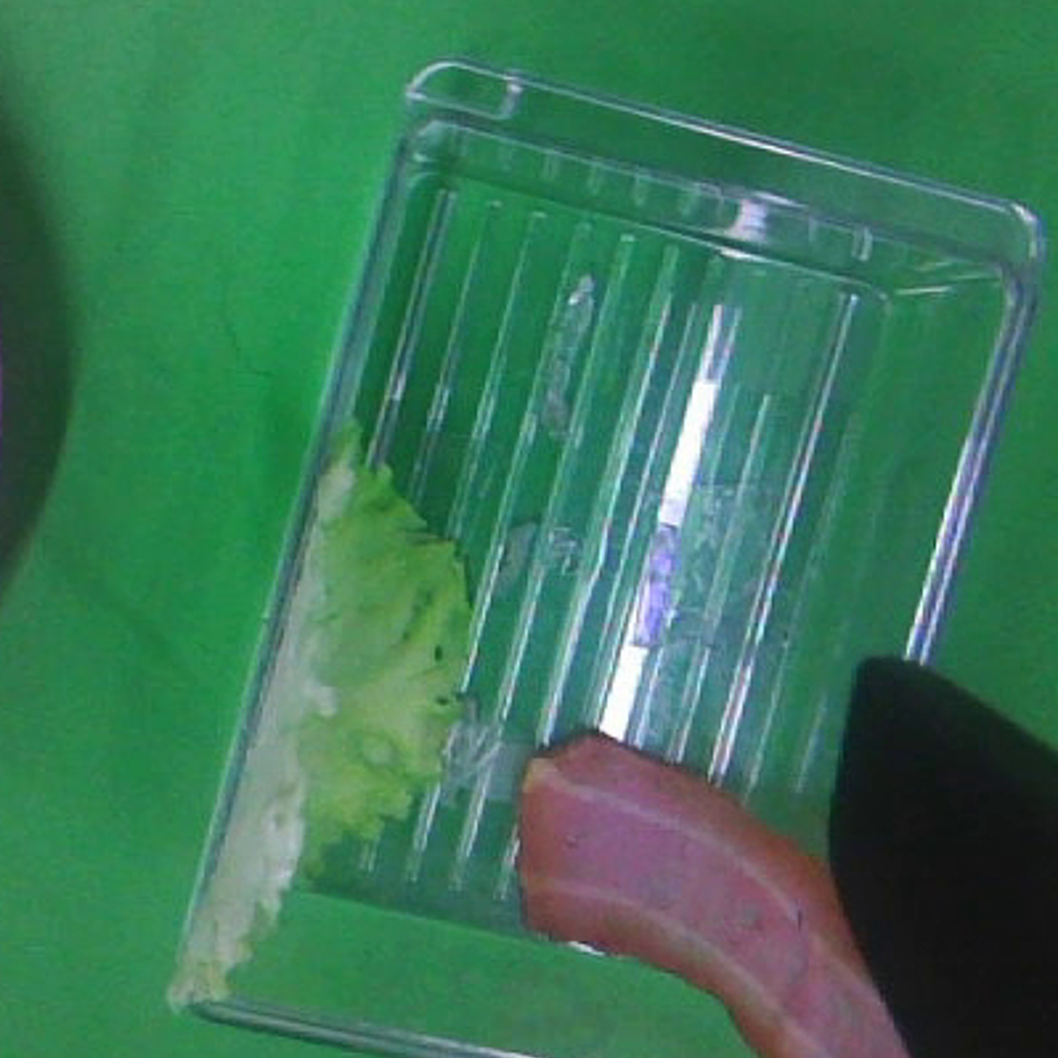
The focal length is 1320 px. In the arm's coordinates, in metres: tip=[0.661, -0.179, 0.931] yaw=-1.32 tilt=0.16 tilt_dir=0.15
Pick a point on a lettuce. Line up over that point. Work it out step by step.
Lettuce: at (359, 717)
Where the gripper would land: (352, 374)
Offset right in the picture ≈ 0.002 m
Offset up in the picture ≈ -0.077 m
Picture right, in the arm's axes = (cos(yaw), sin(yaw)) = (cos(-1.32), sin(-1.32)) = (0.248, -0.969)
Picture up, in the arm's axes = (-sin(yaw), cos(yaw)) = (0.969, 0.248)
Move = offset right × picture right + offset up × picture up = 0.002 × (0.248, -0.969) + (-0.077) × (0.969, 0.248) = (-0.074, -0.021) m
Target = tip + move = (0.661, -0.179) + (-0.074, -0.021) = (0.587, -0.200) m
Distance to move = √((-0.074)² + (-0.021)²) = 0.077 m
Lined up to begin with (within 0.02 m)? 0.077 ≥ 0.02, so no
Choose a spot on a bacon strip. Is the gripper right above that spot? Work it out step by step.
Bacon strip: at (645, 865)
Where the gripper would land: (352, 374)
Offset right in the picture ≈ 0.071 m
Offset up in the picture ≈ -0.115 m
Picture right, in the arm's axes = (cos(yaw), sin(yaw)) = (cos(-1.32), sin(-1.32)) = (0.248, -0.969)
Picture up, in the arm's axes = (-sin(yaw), cos(yaw)) = (0.969, 0.248)
Move = offset right × picture right + offset up × picture up = 0.071 × (0.248, -0.969) + (-0.115) × (0.969, 0.248) = (-0.094, -0.097) m
Target = tip + move = (0.661, -0.179) + (-0.094, -0.097) = (0.567, -0.276) m
Distance to move = √((-0.094)² + (-0.097)²) = 0.135 m
Lined up (within 0.02 m)? 0.135 ≥ 0.02, so no
